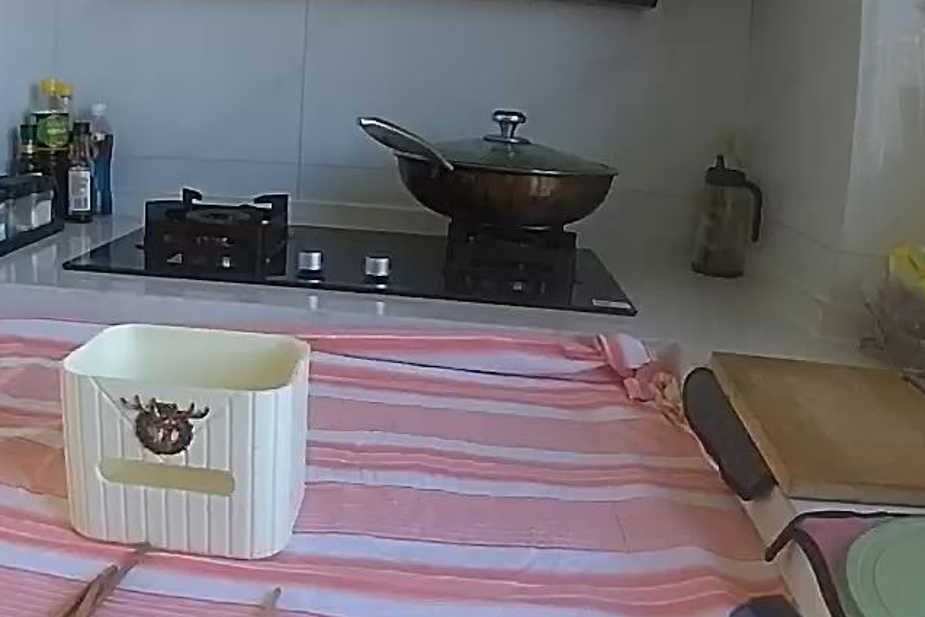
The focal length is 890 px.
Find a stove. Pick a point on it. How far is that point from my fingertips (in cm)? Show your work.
Where the fingertips would meet: pixel (356, 578), depth ≈ 12.9 cm
Stove: pixel (238, 243), depth ≈ 127.5 cm
Forward = object depth - fingertip depth = 127.5 - 12.9 = 114.6 cm
Right of the fingertips ≈ -15.9 cm
Down from the fingertips ≈ -16.5 cm
Total distance = √(forward² + right² + down²) = √(114.6² + (-15.9)² + (-16.5)²) = 116.9 cm
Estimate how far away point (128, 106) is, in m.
1.57
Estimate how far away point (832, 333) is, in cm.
102.9
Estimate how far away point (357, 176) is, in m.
1.56
